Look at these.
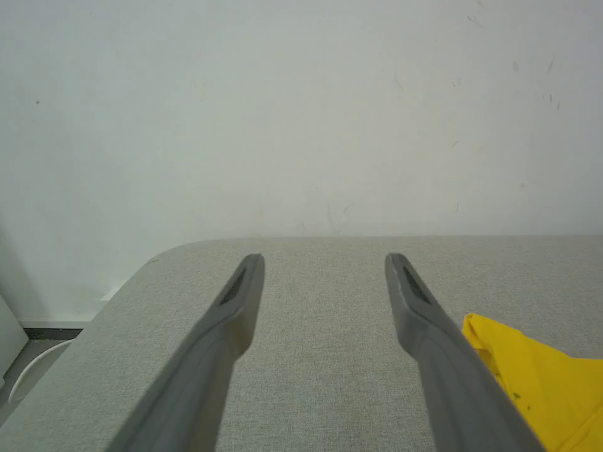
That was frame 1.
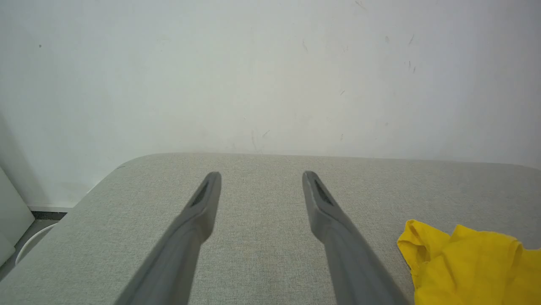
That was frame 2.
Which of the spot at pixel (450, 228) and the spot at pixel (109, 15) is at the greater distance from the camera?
spot at pixel (109, 15)
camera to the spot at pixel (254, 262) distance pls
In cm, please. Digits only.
22.7
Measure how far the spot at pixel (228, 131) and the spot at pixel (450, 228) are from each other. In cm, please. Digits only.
52.9
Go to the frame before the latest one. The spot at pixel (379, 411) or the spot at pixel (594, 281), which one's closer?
spot at pixel (379, 411)
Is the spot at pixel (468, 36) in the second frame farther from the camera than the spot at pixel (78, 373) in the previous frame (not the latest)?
Yes
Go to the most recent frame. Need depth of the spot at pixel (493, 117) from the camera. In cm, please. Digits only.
61.1
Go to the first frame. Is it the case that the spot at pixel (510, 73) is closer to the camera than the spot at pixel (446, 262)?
No
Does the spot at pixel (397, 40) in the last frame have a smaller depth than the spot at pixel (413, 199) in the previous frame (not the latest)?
Yes
